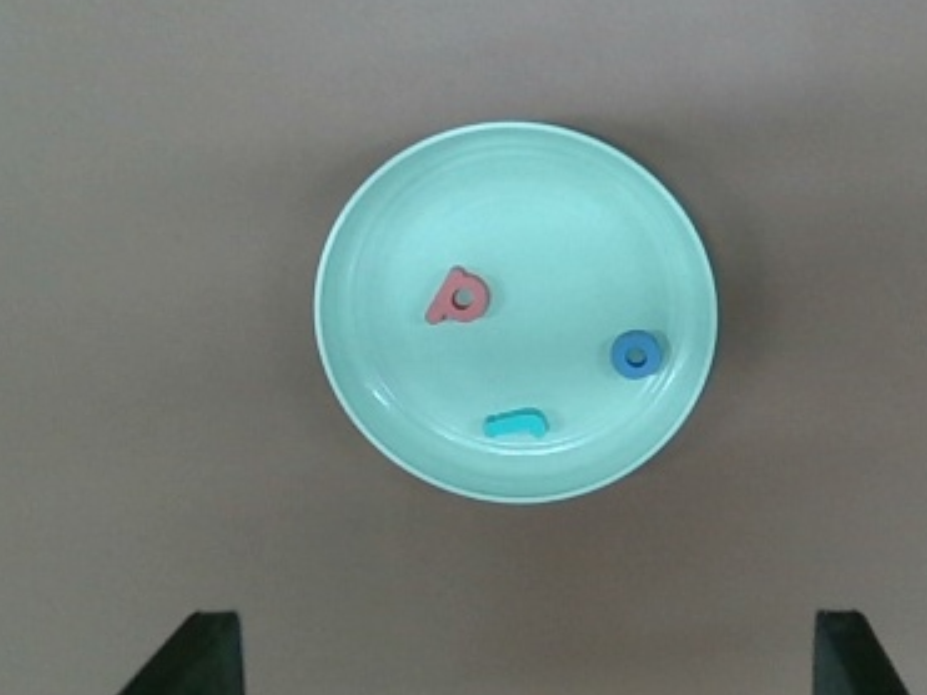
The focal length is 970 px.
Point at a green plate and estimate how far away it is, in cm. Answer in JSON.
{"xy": [515, 298], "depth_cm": 50.0}
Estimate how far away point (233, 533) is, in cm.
54.0
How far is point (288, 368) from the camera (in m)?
0.514
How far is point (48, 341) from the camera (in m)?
0.510
